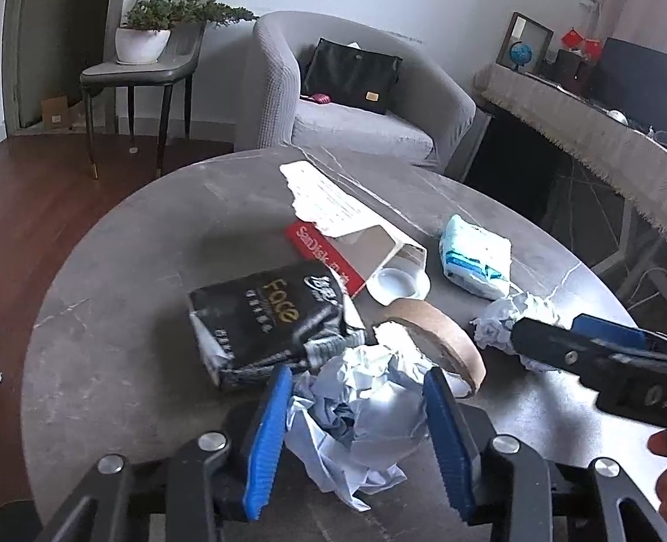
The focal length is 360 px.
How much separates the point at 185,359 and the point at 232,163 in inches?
8.26

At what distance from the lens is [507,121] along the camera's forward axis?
1.303m

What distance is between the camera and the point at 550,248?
0.337 meters

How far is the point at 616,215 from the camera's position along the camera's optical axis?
106.6cm

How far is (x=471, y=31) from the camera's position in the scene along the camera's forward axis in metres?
1.263

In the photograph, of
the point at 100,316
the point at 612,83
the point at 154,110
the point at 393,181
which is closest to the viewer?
the point at 100,316

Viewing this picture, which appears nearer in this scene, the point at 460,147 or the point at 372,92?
the point at 372,92

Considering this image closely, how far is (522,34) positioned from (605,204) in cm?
87.5

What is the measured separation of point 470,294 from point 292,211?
0.145 m

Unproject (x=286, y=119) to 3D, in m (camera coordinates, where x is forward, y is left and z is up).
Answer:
(0.876, 0.127, 0.397)

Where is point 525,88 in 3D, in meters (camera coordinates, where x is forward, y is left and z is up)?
(1.109, -0.725, 0.715)

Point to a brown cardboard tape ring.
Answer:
(442, 335)

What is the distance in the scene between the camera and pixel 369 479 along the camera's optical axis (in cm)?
11.0

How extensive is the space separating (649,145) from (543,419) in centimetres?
88.9

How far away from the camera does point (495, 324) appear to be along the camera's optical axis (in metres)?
0.186

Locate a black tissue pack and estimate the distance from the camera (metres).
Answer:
(267, 320), 0.151 metres

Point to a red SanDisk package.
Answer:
[325, 259]

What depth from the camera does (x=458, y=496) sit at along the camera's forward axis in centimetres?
6.5

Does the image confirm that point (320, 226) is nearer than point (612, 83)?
Yes

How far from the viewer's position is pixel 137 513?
5.7 centimetres
